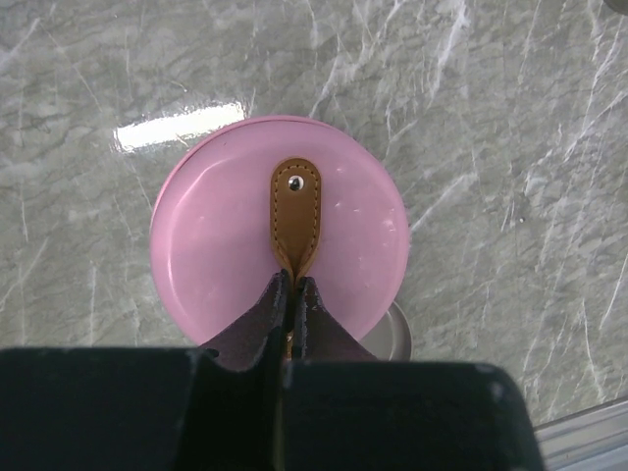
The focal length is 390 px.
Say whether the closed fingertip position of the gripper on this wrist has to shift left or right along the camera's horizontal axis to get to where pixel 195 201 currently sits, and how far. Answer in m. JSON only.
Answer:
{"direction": "left", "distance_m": 0.038}

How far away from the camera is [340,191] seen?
0.489ft

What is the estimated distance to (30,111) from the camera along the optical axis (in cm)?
27.3

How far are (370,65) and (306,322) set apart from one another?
270 millimetres

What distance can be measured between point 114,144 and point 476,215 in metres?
0.316

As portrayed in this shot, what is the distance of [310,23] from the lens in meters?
0.292

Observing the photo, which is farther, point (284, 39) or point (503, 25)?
point (503, 25)

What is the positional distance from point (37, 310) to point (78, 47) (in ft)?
0.677

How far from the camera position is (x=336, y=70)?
0.997 ft

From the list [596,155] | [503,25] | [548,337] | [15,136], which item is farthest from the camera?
[548,337]

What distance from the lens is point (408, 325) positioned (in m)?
0.375

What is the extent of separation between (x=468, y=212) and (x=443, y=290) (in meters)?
0.079

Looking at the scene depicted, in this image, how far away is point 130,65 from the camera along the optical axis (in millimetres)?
277

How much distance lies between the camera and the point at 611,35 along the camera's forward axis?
1.110ft

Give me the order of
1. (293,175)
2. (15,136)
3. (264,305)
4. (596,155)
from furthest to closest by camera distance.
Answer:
(596,155), (15,136), (293,175), (264,305)

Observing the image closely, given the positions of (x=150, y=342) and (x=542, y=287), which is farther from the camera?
(x=542, y=287)

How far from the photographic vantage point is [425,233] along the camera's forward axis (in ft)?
1.161

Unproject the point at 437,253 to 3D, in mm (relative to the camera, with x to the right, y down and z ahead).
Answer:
(117, 15, 361)

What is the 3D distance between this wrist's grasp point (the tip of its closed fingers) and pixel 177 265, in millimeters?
48

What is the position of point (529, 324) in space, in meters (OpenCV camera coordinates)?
(0.229, 0.091, 0.403)

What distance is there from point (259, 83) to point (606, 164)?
340 mm

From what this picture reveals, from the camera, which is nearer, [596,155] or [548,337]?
[596,155]

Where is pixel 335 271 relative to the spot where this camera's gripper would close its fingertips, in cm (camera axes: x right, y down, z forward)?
(1.5, -0.4, 0.8)

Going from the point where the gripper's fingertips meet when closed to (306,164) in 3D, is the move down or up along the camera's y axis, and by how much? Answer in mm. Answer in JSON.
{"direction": "up", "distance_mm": 44}

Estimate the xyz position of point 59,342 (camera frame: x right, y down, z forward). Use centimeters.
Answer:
(-21.3, 8.8, 31.9)

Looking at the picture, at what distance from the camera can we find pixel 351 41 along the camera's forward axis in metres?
0.301

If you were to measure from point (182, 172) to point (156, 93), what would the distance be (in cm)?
17.8
